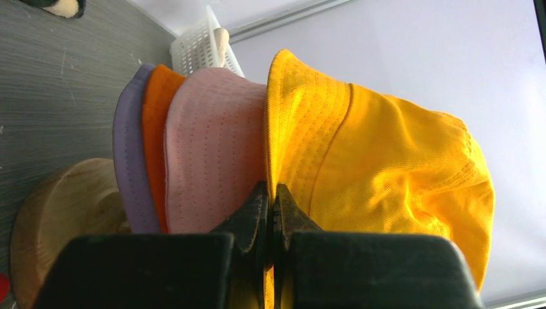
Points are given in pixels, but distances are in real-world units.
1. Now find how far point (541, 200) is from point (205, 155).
Approx. 42.4 inches.
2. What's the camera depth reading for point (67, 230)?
Approx. 7.6 inches.
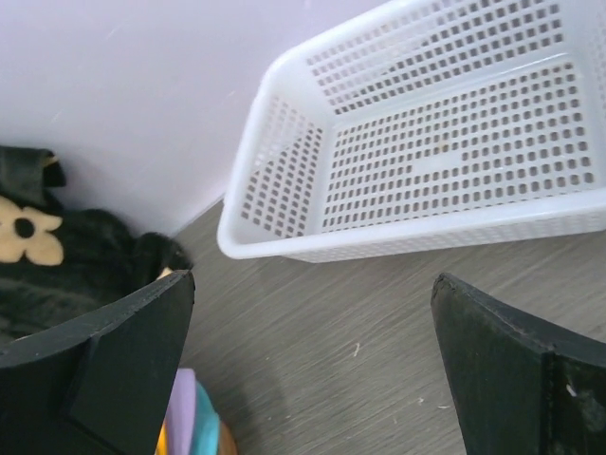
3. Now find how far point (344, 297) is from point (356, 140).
Approx. 7.6 inches.
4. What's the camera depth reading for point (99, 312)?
Approx. 4.1 inches.
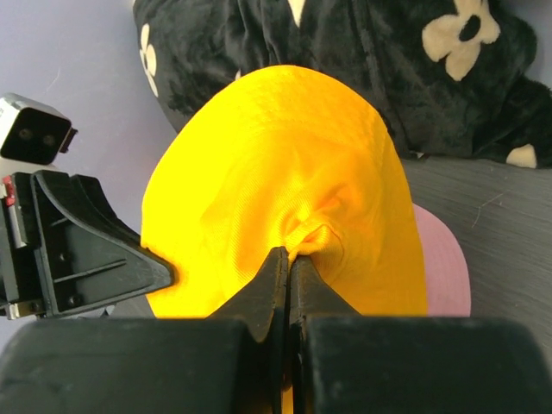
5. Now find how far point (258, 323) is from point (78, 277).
Approx. 8.4 inches.
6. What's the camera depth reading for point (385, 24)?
Approx. 13.4 inches.
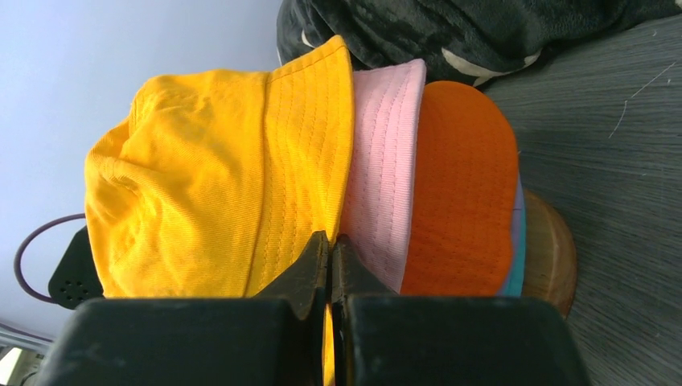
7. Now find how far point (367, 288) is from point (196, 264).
Approx. 3.3 inches.
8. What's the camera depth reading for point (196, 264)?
Approx. 5.5 inches.
